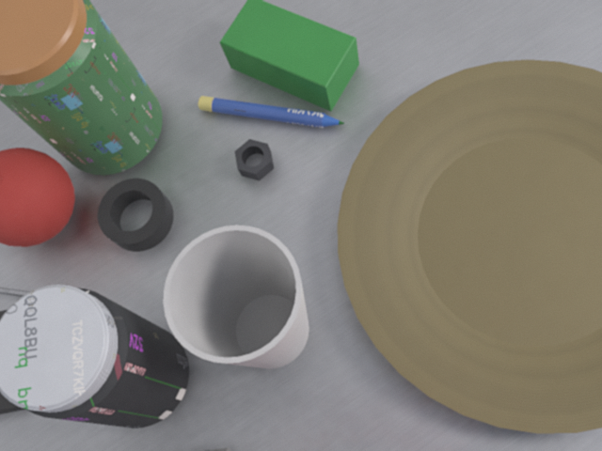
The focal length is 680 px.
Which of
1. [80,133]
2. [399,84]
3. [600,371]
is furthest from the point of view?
[399,84]

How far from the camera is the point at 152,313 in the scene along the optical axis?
49.2 cm

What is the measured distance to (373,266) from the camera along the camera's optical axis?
465mm

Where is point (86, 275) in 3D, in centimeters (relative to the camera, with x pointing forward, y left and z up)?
(50.9, 15.9, -3.7)

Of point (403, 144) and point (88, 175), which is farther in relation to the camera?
point (88, 175)

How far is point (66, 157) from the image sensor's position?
511 millimetres

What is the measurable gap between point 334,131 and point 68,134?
19.1cm

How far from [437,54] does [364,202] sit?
0.463ft

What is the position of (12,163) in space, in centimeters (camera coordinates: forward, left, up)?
(47.4, 19.9, 4.2)

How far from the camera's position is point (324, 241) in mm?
491

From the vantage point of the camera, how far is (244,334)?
473mm

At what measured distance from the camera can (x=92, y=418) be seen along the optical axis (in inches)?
14.90

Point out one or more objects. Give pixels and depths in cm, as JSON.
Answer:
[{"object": "nut", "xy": [247, 152], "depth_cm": 51.5}, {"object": "marker", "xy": [266, 112], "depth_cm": 52.0}, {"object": "jar", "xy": [62, 78], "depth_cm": 41.4}]

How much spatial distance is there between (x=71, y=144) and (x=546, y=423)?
0.36m

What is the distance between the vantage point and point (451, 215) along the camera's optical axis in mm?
479

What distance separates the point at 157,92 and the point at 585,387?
38.4 centimetres

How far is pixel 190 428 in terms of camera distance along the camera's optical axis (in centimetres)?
46.1

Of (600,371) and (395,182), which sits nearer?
(600,371)
